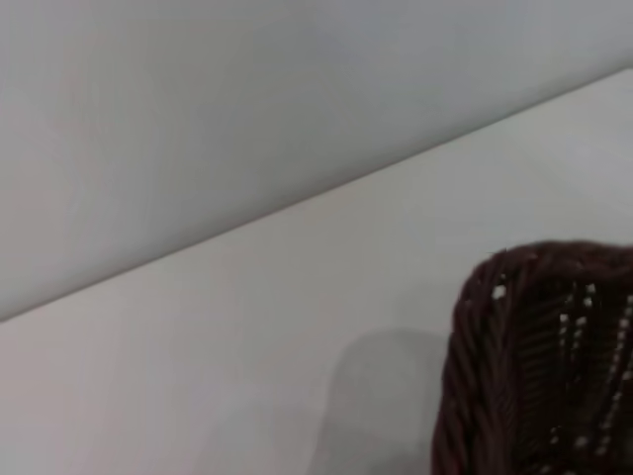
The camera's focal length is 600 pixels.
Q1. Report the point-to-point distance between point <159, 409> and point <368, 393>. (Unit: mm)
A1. About 98 mm

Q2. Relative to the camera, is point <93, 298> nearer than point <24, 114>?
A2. No

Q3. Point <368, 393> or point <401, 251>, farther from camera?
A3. Point <401, 251>

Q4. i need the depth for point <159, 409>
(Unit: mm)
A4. About 278 mm

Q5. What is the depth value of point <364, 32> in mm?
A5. About 300 mm

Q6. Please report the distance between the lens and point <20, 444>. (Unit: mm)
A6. About 262 mm

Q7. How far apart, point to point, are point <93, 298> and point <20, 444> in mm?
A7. About 77 mm

